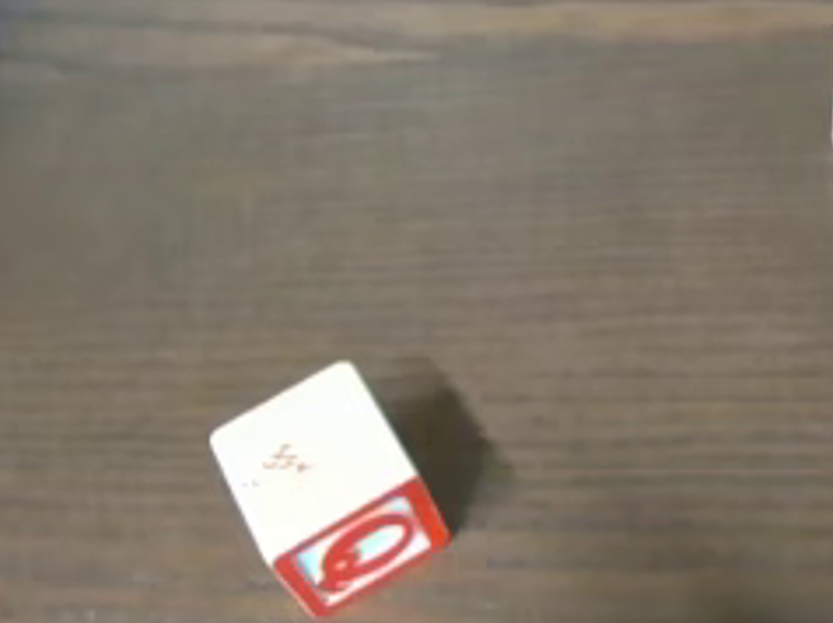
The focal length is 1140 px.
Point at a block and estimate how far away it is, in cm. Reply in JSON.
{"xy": [323, 477], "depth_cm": 20.6}
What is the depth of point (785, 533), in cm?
21.8
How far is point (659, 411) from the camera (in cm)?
23.7
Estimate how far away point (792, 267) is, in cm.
25.4
